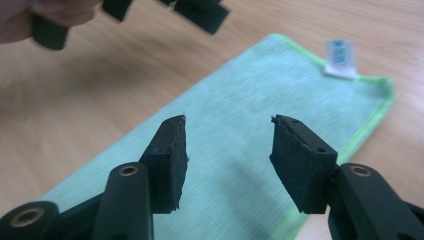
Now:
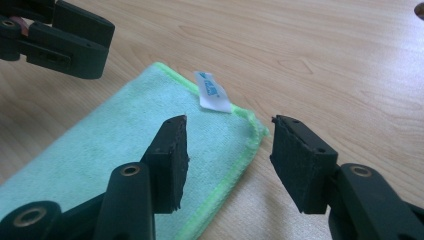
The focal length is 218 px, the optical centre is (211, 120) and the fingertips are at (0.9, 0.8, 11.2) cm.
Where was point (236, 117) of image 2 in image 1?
[362, 84]
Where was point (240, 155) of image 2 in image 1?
[372, 115]
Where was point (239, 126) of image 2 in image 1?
[367, 90]
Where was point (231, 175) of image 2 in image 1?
[359, 135]
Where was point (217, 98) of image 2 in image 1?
[343, 66]
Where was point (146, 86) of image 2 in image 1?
[267, 51]
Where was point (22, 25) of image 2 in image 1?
out of view
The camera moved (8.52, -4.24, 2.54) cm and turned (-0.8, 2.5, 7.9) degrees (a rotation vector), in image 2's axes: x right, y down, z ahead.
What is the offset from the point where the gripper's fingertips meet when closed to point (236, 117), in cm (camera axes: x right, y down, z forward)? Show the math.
In image 1: (362, 84)
Lens distortion: small
With the camera's turn undone = (362, 84) rotated by (0.8, -2.5, -7.9) degrees = (342, 63)
Disparity in x = 342 - 236 = 106 px
Pixels from centre = 342 - 211 = 131 px
Depth = (focal length * move right - pixels from centre * move ahead) / disparity = (218 * 8.52 - 131 * 2.54) / 106 = (1857.36 - 332.74) / 106 = 1524.62 / 106 = 14.4 cm
Right of the camera = (x - centre x) * depth / focal length = (236 - 211) * 14.4 / 218 = 1.7 cm
Down from the camera = (y - centre y) * depth / focal length = (117 - 120) * 14.4 / 218 = -0.2 cm
Offset = (right, down, depth) - fingertips = (1.7, -0.2, 14.4) - (0.9, 0.8, 11.2) = (0.8, -1.0, 3.2) cm
If I closed now, would that point be between the fingertips? no
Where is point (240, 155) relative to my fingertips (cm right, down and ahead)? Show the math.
In image 1: (372, 115)
Lens distortion: small
With the camera's turn undone = (372, 115) rotated by (0.8, -2.5, -7.9) degrees = (356, 91)
Disparity in x = 356 - 240 = 116 px
Pixels from centre = 356 - 211 = 145 px
Depth = (focal length * move right - pixels from centre * move ahead) / disparity = (218 * 8.52 - 145 * 2.54) / 116 = (1857.36 - 368.3) / 116 = 1489.06 / 116 = 12.8 cm
Right of the camera = (x - centre x) * depth / focal length = (240 - 211) * 12.8 / 218 = 1.7 cm
Down from the camera = (y - centre y) * depth / focal length = (155 - 120) * 12.8 / 218 = 2.1 cm
Offset = (right, down, depth) - fingertips = (1.7, 2.1, 12.8) - (0.9, 0.8, 11.2) = (0.8, 1.3, 1.6) cm
If I closed now, would that point be between the fingertips? maybe
